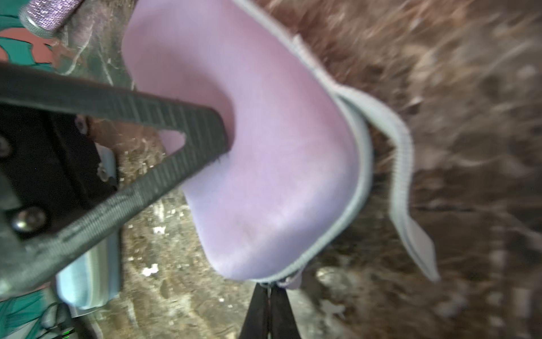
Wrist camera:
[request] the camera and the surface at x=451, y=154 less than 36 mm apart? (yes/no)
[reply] no
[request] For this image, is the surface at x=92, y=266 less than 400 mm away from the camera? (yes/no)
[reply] yes
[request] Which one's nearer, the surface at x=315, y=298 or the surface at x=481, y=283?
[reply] the surface at x=481, y=283
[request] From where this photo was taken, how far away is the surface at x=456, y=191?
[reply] 71 mm
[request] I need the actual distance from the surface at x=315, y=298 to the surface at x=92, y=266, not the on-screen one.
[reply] 232 mm
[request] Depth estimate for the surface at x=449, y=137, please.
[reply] 72 mm
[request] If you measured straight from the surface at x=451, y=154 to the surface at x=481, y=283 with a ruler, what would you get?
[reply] 43 mm
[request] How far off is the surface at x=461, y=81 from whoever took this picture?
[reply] 71 mm
